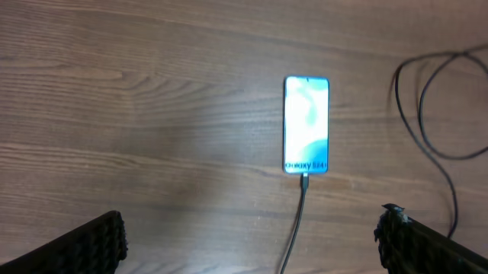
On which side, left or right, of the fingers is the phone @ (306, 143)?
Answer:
right
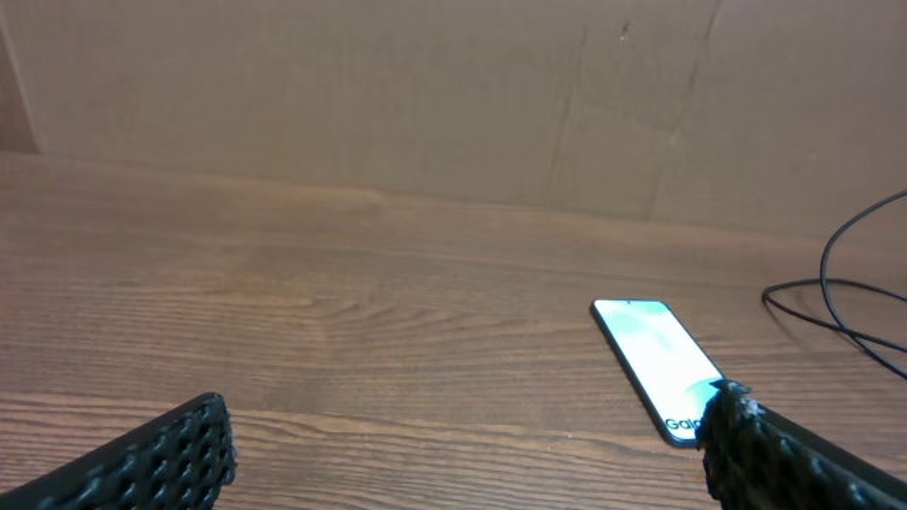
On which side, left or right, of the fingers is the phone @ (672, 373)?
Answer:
right
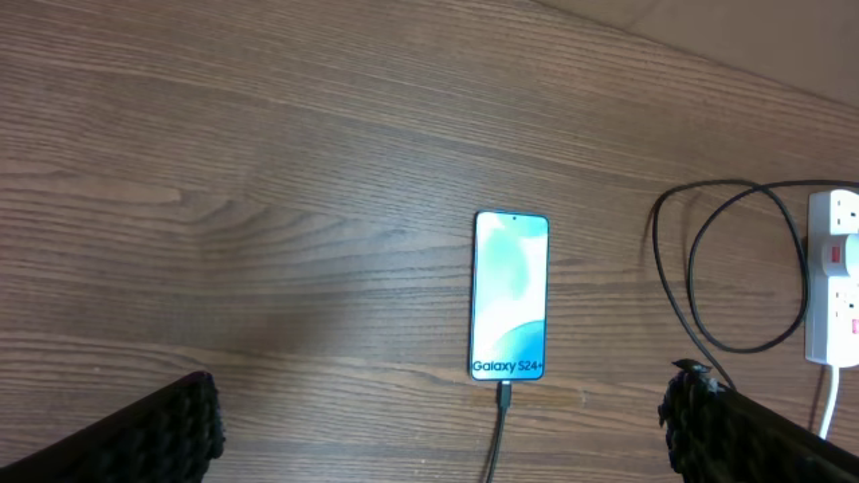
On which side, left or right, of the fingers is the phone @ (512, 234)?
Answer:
right
